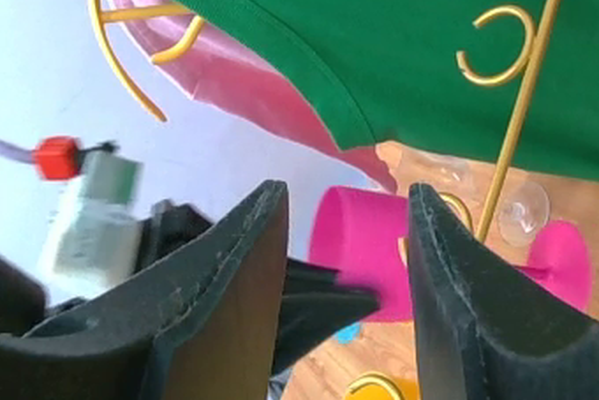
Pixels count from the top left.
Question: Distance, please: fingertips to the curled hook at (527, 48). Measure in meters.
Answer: 0.134 m

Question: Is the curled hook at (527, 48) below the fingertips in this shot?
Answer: no

